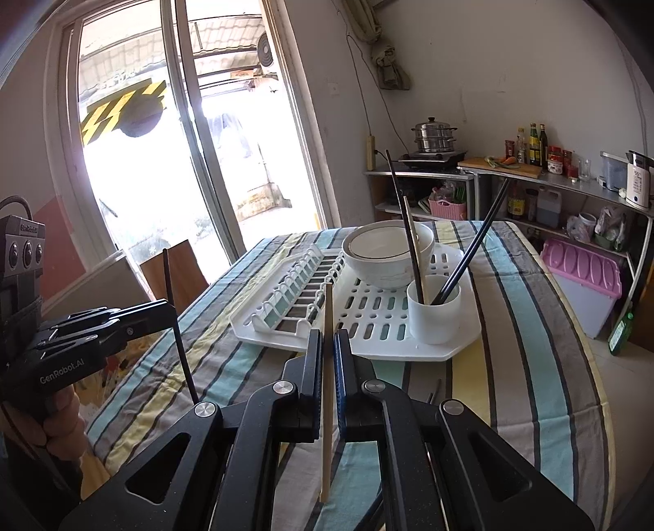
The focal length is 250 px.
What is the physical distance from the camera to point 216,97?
7.631 feet

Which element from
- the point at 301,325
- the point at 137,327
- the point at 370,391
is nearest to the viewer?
the point at 370,391

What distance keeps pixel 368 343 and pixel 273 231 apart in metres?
2.82

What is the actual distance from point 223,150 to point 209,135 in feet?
5.82

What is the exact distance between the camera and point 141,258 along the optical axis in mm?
1053

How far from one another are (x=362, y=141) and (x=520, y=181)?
1.03 m

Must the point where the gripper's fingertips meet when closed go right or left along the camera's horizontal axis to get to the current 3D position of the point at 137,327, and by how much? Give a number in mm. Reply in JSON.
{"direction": "left", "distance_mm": 124}

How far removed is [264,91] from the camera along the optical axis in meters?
2.55

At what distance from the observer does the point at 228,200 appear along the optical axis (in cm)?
121.5

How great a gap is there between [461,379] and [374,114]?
170.1cm

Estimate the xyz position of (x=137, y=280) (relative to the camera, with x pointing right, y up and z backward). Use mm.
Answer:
(-818, -29, -873)

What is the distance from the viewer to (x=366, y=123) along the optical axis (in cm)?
142.8

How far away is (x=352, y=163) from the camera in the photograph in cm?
148.0

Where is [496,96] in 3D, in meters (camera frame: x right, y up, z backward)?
(1.043, 1.087, -0.968)

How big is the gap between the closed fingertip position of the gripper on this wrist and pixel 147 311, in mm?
122

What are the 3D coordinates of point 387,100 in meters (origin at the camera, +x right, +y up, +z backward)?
(0.461, 1.286, -1.501)

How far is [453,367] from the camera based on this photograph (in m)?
0.26

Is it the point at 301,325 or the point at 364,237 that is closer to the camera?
the point at 301,325

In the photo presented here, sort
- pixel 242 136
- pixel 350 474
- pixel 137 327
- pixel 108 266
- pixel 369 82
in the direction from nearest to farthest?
pixel 137 327, pixel 350 474, pixel 108 266, pixel 369 82, pixel 242 136

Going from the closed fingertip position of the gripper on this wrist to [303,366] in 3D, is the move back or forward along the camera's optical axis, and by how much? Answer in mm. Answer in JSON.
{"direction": "back", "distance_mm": 37}

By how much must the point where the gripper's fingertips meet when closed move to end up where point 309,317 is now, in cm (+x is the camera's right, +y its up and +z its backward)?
(-2.5, -3.1, -25.3)

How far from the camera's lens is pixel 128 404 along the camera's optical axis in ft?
0.93

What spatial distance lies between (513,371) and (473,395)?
0.204 feet

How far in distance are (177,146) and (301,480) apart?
4.580ft

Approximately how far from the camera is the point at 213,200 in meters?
1.19

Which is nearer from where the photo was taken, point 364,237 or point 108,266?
point 364,237

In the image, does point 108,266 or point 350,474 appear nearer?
point 350,474
